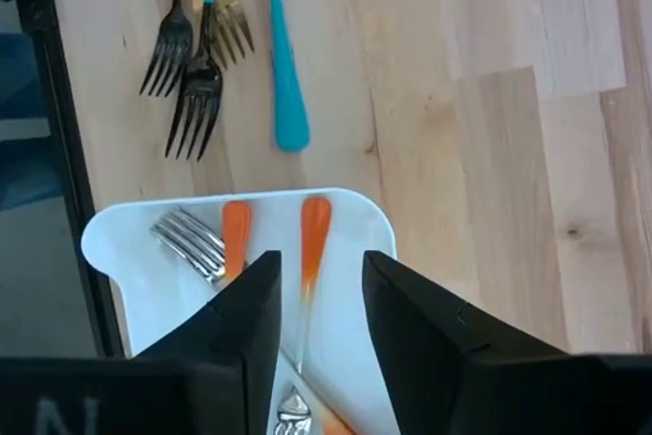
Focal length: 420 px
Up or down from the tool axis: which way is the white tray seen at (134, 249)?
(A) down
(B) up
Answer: (A) down
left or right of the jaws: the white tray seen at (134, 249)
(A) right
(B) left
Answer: (B) left
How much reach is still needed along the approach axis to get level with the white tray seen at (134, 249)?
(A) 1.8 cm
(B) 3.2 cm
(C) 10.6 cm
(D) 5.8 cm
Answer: (C) 10.6 cm
